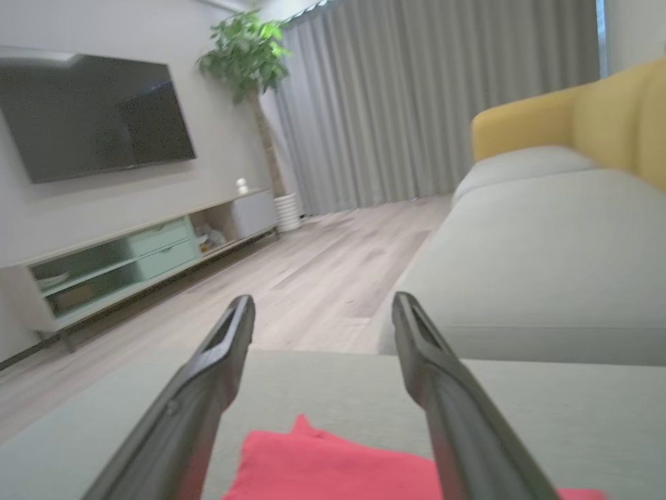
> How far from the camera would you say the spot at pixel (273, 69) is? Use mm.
3022 millimeters.
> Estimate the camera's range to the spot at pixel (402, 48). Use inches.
126.2 inches.
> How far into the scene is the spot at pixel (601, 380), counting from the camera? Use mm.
283 millimeters.
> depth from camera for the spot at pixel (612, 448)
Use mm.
209 millimeters.
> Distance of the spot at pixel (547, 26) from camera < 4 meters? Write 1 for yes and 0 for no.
1
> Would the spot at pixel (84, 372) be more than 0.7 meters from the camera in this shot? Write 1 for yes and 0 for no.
1
